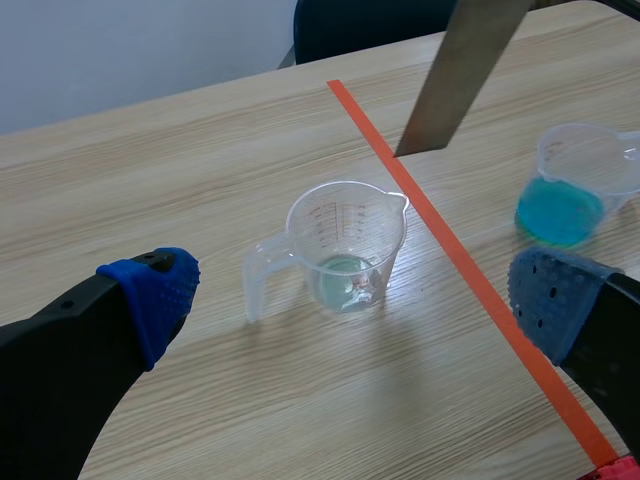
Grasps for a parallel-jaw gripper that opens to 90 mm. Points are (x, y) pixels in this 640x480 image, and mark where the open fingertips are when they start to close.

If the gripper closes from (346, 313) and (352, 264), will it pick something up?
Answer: Yes

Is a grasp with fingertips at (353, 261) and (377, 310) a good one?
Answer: Yes

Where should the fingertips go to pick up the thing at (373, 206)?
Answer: [[302, 302], [338, 266]]

